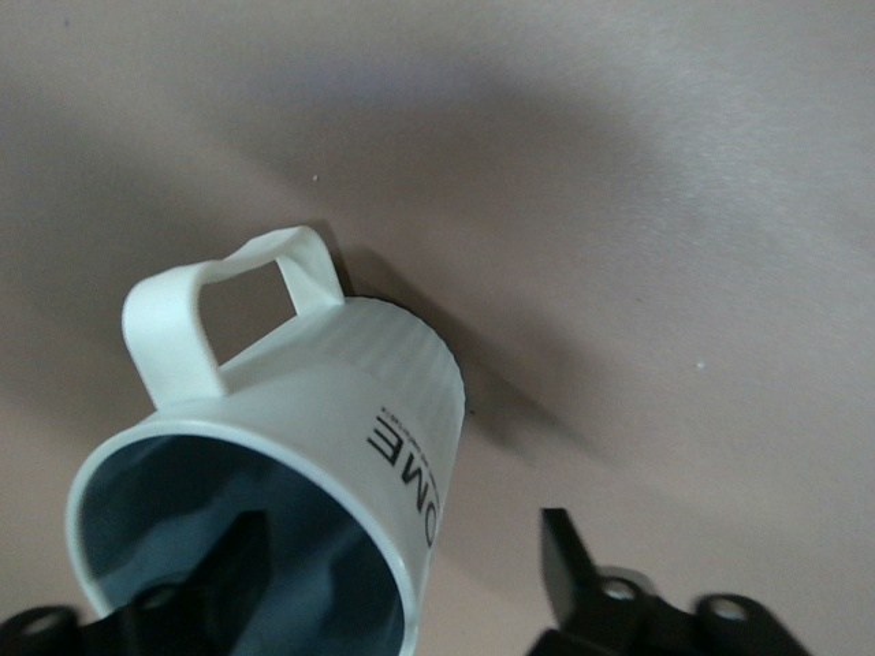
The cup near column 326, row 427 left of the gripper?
yep

